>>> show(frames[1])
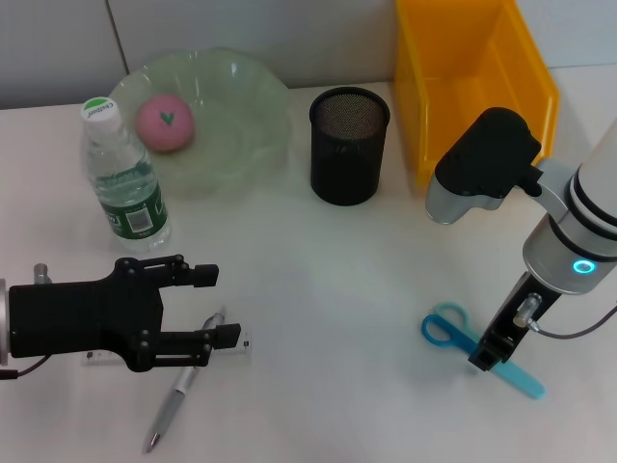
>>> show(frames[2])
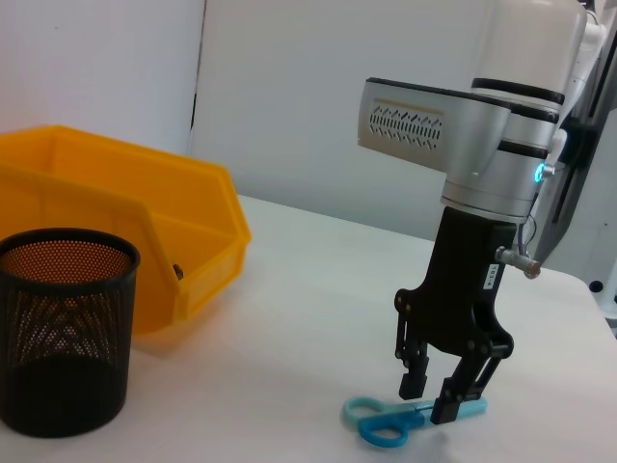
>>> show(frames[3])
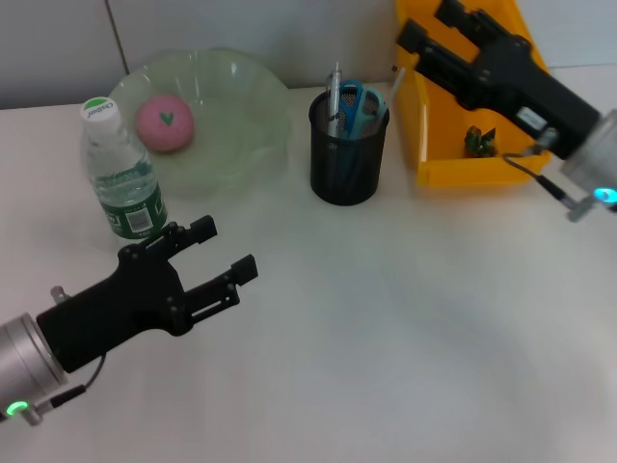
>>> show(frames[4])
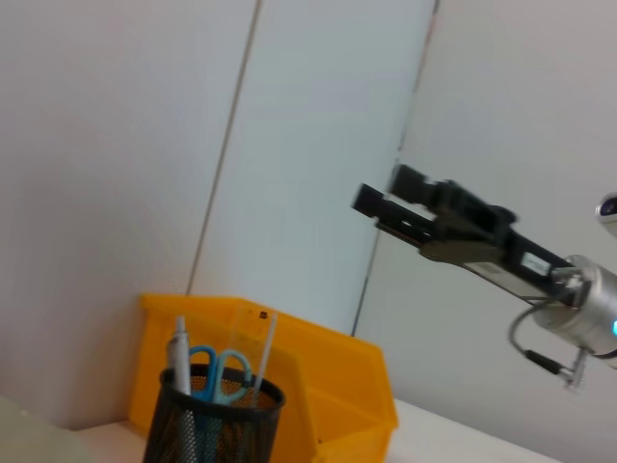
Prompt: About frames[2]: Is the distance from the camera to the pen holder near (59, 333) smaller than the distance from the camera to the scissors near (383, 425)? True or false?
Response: True.

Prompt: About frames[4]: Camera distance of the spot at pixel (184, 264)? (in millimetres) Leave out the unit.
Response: 573

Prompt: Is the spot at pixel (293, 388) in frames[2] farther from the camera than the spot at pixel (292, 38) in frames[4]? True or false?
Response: False.

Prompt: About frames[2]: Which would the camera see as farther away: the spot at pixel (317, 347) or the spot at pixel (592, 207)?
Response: spot at pixel (592, 207)

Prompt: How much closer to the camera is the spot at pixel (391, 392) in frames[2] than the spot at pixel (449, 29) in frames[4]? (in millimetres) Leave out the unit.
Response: 436

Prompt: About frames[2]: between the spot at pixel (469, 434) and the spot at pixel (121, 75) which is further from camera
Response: spot at pixel (121, 75)

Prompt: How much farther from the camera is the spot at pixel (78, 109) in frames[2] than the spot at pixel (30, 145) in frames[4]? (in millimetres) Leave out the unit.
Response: 182

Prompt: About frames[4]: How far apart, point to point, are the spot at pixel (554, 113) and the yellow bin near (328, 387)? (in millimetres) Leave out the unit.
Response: 513

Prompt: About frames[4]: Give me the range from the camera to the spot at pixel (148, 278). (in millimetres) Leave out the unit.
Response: 541

